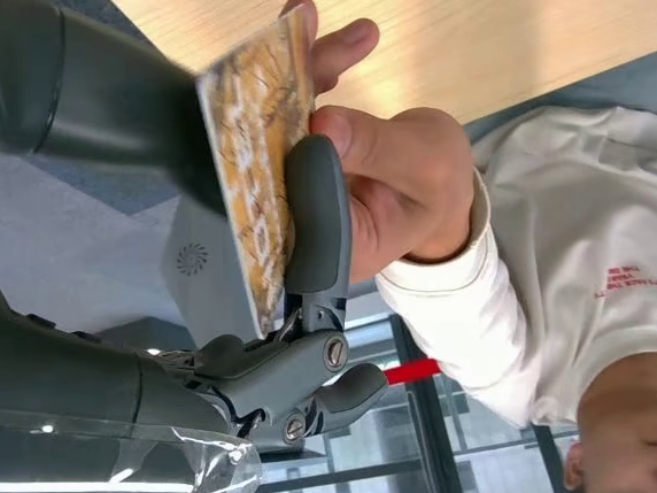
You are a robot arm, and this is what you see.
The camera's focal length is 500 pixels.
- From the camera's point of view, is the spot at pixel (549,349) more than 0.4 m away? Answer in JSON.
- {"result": true}
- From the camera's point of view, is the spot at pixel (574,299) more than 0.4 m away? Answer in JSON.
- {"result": true}
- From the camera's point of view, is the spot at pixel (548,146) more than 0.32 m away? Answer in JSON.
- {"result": true}
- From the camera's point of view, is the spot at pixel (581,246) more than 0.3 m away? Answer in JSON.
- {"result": true}
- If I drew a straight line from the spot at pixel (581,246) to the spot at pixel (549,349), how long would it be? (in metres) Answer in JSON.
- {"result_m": 0.12}
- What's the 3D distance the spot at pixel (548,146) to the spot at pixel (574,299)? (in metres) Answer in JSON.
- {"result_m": 0.19}
